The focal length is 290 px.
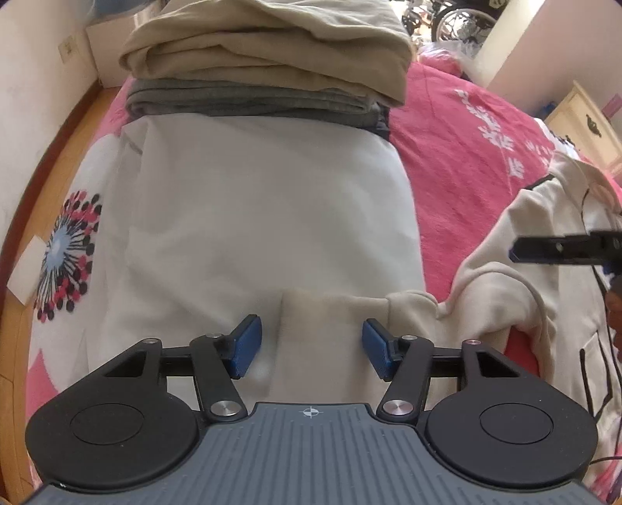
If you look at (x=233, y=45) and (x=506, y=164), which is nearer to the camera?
(x=233, y=45)

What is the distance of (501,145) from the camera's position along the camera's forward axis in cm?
35.1

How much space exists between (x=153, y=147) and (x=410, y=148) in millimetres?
258

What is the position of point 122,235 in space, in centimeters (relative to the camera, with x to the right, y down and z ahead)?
(-12.7, -1.4, 16.6)

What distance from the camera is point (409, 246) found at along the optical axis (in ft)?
0.643

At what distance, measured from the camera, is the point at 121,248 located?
16.3 centimetres

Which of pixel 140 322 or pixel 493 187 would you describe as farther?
pixel 493 187

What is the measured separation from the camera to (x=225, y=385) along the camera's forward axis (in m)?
0.070

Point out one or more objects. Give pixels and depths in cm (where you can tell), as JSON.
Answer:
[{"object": "cream hoodie", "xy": [544, 310]}, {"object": "pink blanket", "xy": [459, 163], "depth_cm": 30.9}, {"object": "white pillow", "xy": [264, 202], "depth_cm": 17.6}, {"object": "cream dresser", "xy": [583, 124]}]

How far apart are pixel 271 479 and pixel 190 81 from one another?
0.245 m

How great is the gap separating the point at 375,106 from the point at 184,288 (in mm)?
211

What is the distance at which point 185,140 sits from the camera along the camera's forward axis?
17.9 cm

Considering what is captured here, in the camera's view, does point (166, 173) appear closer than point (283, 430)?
No

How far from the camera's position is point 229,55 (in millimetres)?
166

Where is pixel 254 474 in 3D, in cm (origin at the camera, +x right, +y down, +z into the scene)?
(-1.0, 3.8, 4.1)

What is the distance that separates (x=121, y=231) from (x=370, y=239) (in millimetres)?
168

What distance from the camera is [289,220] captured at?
176 millimetres

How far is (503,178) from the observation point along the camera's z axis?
32.4cm
